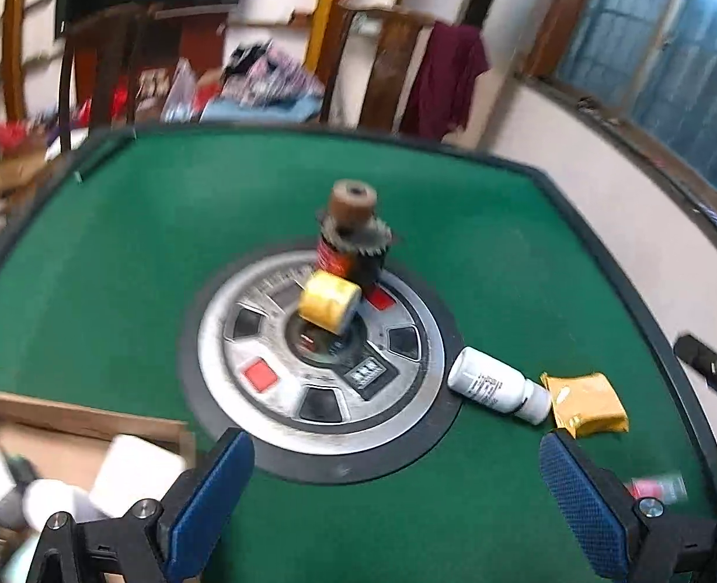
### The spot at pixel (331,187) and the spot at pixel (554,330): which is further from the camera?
The spot at pixel (331,187).

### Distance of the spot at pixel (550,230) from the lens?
About 19 in.

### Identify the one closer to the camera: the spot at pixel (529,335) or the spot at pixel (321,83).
The spot at pixel (529,335).

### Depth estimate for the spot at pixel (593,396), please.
About 9 in.

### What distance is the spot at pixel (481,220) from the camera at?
About 18 in.

